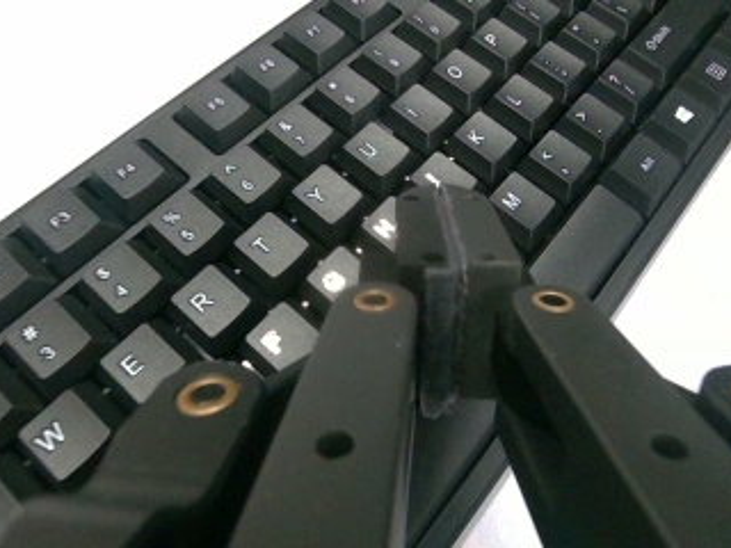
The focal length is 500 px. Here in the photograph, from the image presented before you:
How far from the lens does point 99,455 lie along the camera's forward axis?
10.4 centimetres

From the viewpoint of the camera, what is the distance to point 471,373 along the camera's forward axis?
8.9 centimetres

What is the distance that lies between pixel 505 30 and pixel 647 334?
102 mm

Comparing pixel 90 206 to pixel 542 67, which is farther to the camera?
pixel 542 67

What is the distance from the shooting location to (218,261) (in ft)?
0.41

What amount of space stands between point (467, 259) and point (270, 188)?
0.06 m

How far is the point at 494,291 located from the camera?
0.274ft

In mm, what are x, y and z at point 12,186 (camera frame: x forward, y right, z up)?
(148, -101, 25)

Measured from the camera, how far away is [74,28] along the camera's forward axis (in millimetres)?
176

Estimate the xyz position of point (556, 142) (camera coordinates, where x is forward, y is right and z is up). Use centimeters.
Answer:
(13.6, 5.4, 3.7)

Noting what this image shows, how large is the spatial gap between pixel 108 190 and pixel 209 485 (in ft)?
0.32

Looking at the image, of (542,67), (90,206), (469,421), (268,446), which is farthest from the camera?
(542,67)

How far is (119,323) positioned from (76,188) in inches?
1.55

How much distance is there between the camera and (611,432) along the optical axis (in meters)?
0.05

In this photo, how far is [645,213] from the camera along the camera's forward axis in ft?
0.43

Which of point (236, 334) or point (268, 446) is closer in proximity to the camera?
point (268, 446)

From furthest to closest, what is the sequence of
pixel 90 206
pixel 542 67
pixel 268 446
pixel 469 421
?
pixel 542 67 > pixel 90 206 > pixel 469 421 > pixel 268 446

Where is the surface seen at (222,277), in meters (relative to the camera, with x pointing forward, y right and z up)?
(0.118, -0.033, -0.001)

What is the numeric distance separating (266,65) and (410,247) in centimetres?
8.6

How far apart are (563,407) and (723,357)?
9.8cm

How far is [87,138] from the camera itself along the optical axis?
0.16 m

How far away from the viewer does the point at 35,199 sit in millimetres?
128
